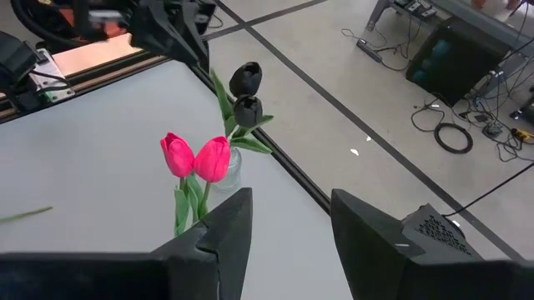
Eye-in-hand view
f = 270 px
Query: Farther from the gripper's fingertips: the broad leaf at pixel (245, 142) or the black tulip at pixel (245, 80)?
Result: The broad leaf
Query: Should the pink bud at pixel (212, 161) go down or up in the frame in order to reach the black tulip at pixel (245, 80)?
Result: Up
Query: In the image, does the pink bud at pixel (212, 161) appear to the left of the gripper?
Result: Yes
Query: Will the fingertips stop short of the pink bud at pixel (212, 161) if the gripper is pushed forward 80 millimeters?
Result: Yes
